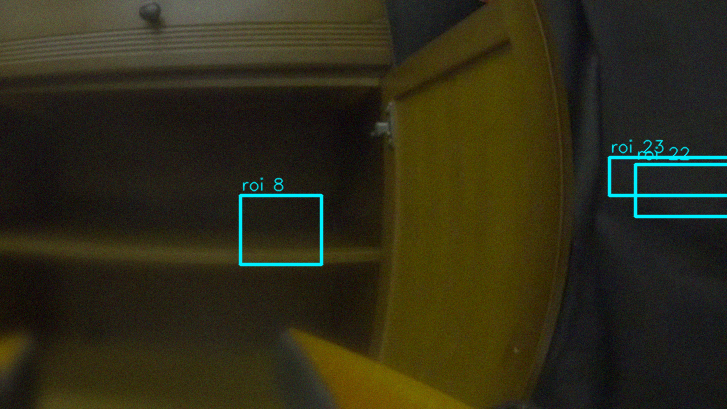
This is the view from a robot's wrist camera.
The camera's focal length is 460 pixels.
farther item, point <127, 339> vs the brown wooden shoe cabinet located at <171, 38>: point <127, 339>
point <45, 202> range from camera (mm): 770
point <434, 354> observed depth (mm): 459
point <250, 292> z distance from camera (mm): 1045
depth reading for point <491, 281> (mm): 369
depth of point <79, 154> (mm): 830
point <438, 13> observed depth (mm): 1229
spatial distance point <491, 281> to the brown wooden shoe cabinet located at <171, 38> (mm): 487
